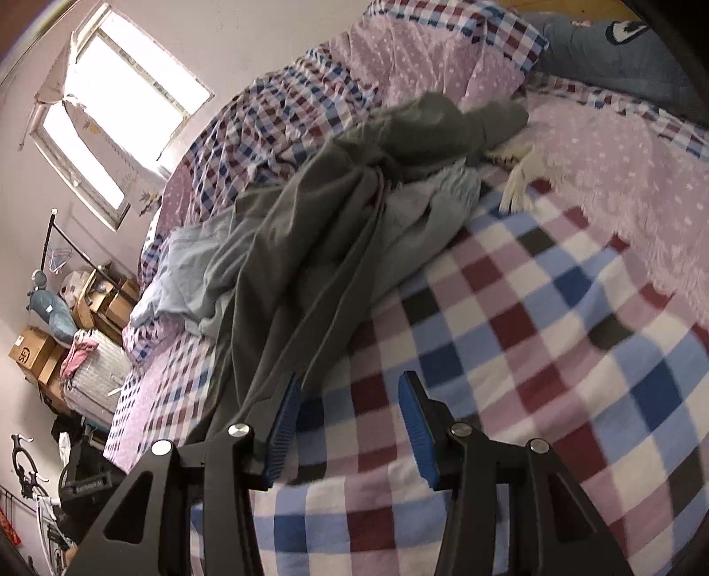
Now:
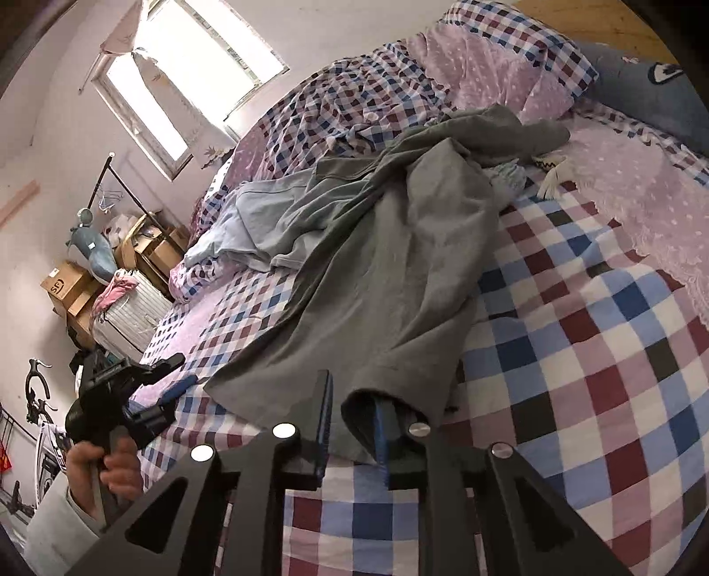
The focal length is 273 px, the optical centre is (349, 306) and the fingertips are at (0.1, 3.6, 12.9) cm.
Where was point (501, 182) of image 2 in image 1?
[447, 198]
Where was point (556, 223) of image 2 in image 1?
[533, 250]
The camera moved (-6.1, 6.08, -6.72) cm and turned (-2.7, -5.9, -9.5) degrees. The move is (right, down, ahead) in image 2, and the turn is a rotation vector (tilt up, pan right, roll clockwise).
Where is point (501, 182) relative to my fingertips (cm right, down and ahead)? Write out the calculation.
Match in image 1: (447, 198)
Lens distortion: too large to triangulate
Depth: about 24.6 cm
Right of the camera: about 16.9 cm
Down from the camera: about -13.8 cm
Offset = (right, down, depth) - fingertips = (16.9, -13.8, 24.6) - (0.1, 3.6, 12.9) = (16.8, -17.4, 11.7) cm
Would the fingertips close on that exact spot? no
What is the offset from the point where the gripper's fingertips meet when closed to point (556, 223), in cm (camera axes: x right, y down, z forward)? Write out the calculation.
Match in image 1: (533, 250)
Lens distortion: too large to triangulate
Depth: about 20.4 cm
Right of the camera: about 20.6 cm
Down from the camera: about -8.4 cm
Offset = (right, down, depth) - fingertips = (20.6, -8.4, 20.4) - (0.1, 3.6, 12.9) = (20.5, -12.0, 7.5) cm
Would the fingertips close on that exact spot? no
